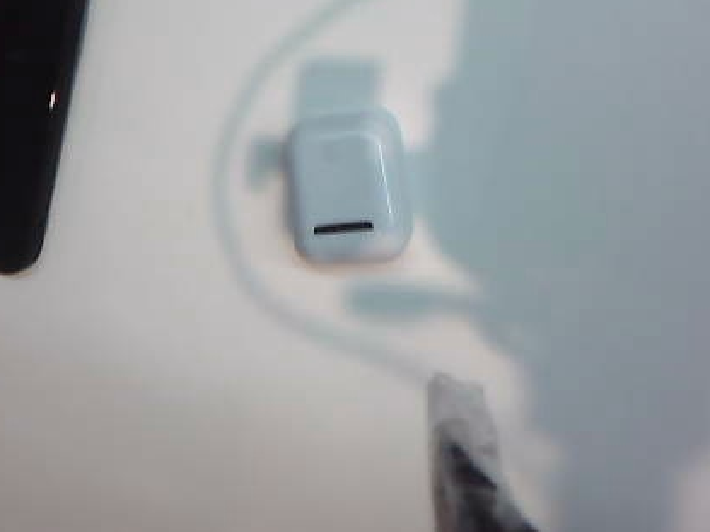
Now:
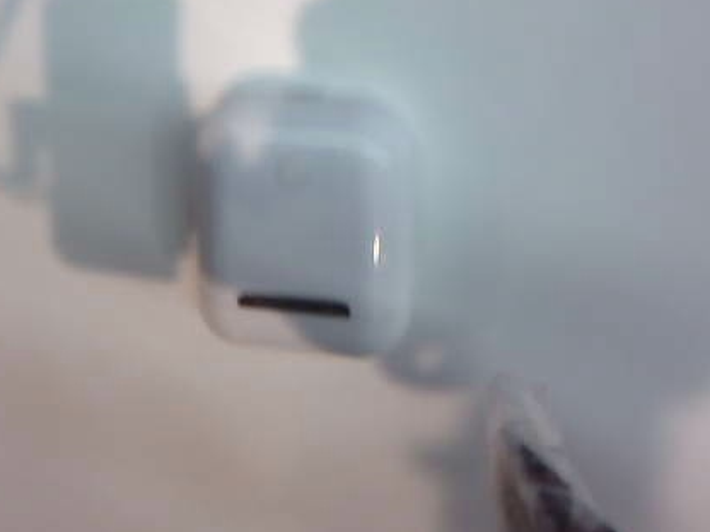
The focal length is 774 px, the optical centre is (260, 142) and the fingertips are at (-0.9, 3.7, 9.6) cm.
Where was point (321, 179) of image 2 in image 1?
[347, 154]
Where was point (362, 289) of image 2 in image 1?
[378, 211]
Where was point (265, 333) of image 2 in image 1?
[329, 249]
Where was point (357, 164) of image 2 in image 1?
[363, 143]
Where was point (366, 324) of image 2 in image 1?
[382, 233]
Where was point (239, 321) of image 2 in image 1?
[315, 243]
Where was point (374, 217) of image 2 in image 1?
[377, 172]
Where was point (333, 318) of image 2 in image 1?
[364, 231]
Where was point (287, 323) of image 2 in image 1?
[340, 239]
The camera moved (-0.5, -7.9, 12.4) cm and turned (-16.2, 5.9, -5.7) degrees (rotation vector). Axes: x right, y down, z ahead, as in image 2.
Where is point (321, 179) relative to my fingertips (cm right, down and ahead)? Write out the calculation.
Same point in image 1: (347, 154)
Lens distortion: small
With the camera's turn undone = (347, 154) rotated by (16.2, -5.9, 5.7) degrees = (278, -64)
Parallax in y = -64 - 179 = -243 px
Pixels from centre = -64 - 142 = -206 px
Depth = (focal length * move down - pixels from centre * move ahead) / parallax = (774 * (-7.9) - (-206) * 12.4) / (-243) = (-6114.6 - (-2554.4)) / (-243) = -3560.2 / (-243) = 14.7 cm
Right of the camera = (x - centre x) * depth / focal length = (321 - 260) * 14.7 / 774 = 1.2 cm
Down from the camera = (y - centre y) * depth / focal length = (179 - 142) * 14.7 / 774 = 0.7 cm
From the fingertips = (right, down, depth) - fingertips = (1.2, 0.7, 14.7) - (-0.9, 3.7, 9.6) = (2.1, -3.0, 5.1) cm
Would the fingertips close on that exact spot? no
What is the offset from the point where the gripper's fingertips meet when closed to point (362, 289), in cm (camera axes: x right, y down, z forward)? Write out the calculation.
Same point in image 1: (378, 211)
Lens distortion: small
With the camera's turn undone = (378, 211) rotated by (16.2, -5.9, 5.7) degrees = (302, -2)
Parallax in y = -2 - 289 = -291 px
Pixels from centre = -2 - 142 = -144 px
Depth = (focal length * move down - pixels from centre * move ahead) / parallax = (774 * (-7.9) - (-144) * 12.4) / (-291) = (-6114.6 - (-1785.6)) / (-291) = -4329 / (-291) = 14.9 cm
Right of the camera = (x - centre x) * depth / focal length = (362 - 260) * 14.9 / 774 = 2.0 cm
Down from the camera = (y - centre y) * depth / focal length = (289 - 142) * 14.9 / 774 = 2.8 cm
From the fingertips = (right, down, depth) - fingertips = (2.0, 2.8, 14.9) - (-0.9, 3.7, 9.6) = (2.9, -0.9, 5.3) cm
Would the fingertips close on that exact spot? no
